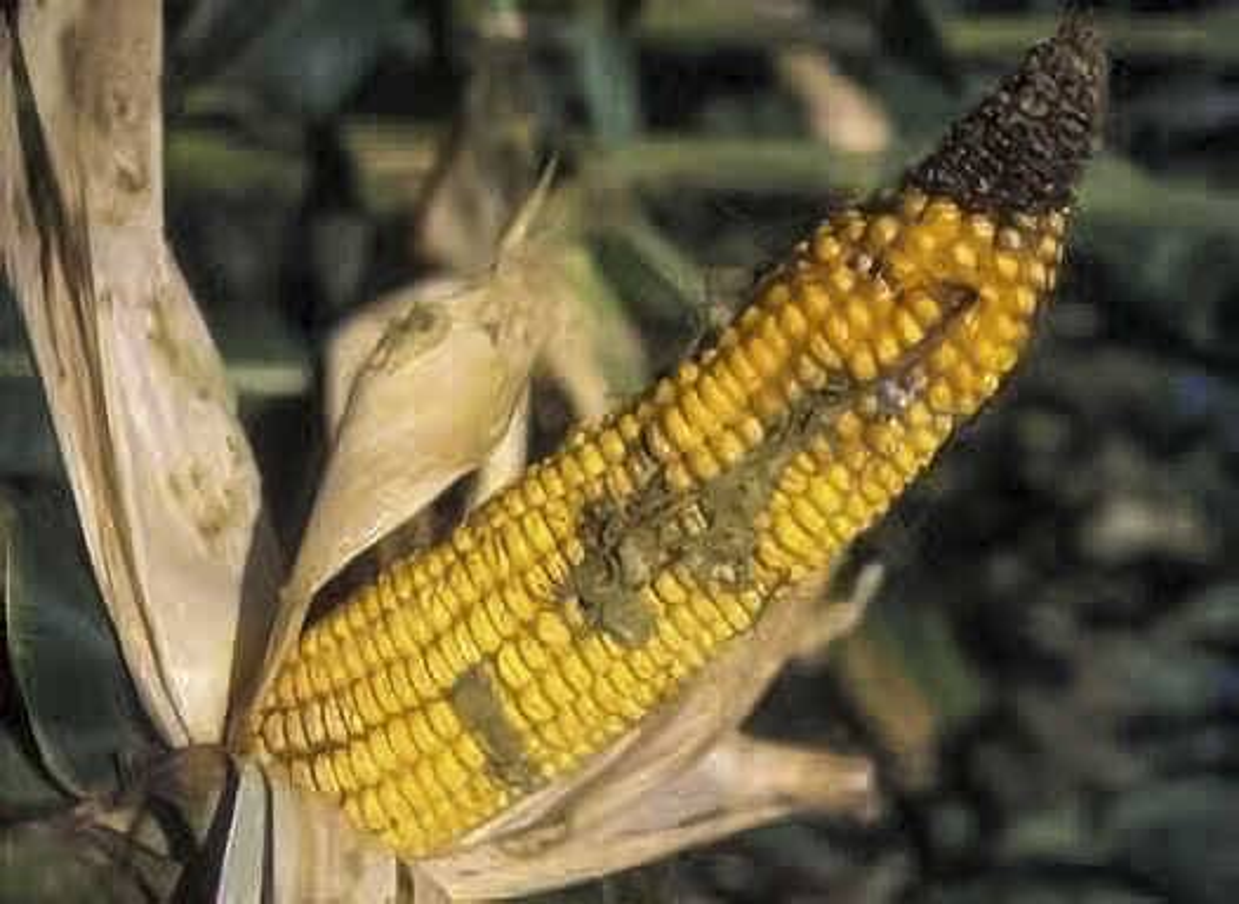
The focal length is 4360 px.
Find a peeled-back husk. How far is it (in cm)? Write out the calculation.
Location: (422, 406)
Opposite edges: (267, 674), (540, 194)
Span in the image = √((540 − 267)² + (674 − 194)²) = 552 px
Actual span ≈ 10.4 cm
Distance from the camera = focal length × actual span ÷ span in the image = 4360 × 10.4 ÷ 552 = 82.1 cm
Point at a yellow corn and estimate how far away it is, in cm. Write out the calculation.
Location: (693, 493)
Opposite edges: (333, 796), (1103, 76)
Span in the image = √((1103 − 333)² + (796 − 76)²) = 1054 px
Actual span ≈ 19.1 cm
Distance from the camera = focal length × actual span ÷ span in the image = 4360 × 19.1 ÷ 1054 = 79.0 cm
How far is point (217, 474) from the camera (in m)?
0.837
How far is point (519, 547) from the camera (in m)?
0.796
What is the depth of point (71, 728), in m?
0.792
